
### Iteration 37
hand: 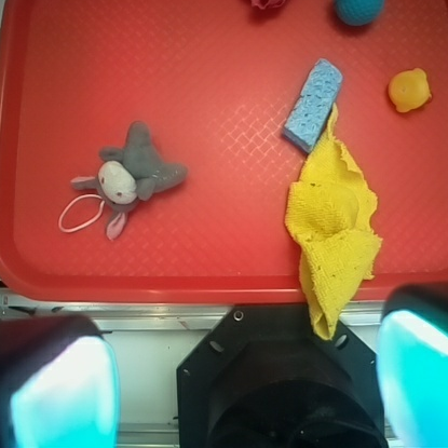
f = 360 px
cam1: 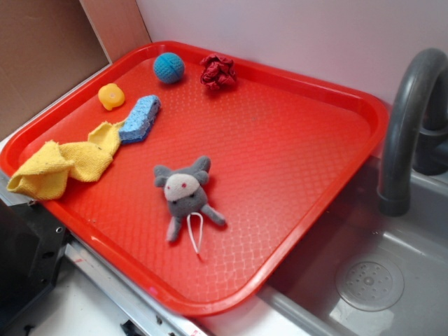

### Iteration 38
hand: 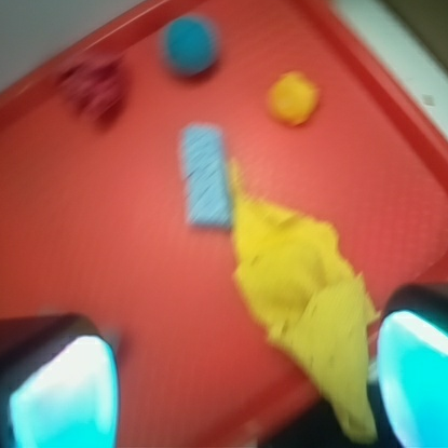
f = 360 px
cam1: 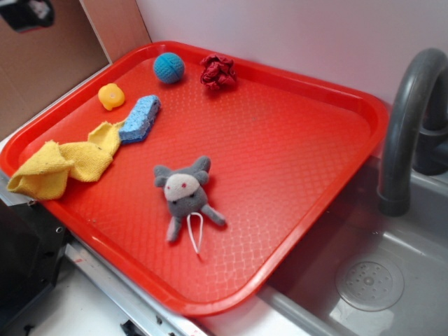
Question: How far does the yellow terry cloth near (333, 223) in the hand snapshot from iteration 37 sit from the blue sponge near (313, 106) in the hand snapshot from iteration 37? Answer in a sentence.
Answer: In the real scene, the blue sponge near (313, 106) in the hand snapshot from iteration 37 and the yellow terry cloth near (333, 223) in the hand snapshot from iteration 37 are separated by 3.6 in, point to point.

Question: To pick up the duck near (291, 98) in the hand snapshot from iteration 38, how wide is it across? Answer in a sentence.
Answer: The duck near (291, 98) in the hand snapshot from iteration 38 measures 1.3 in across.

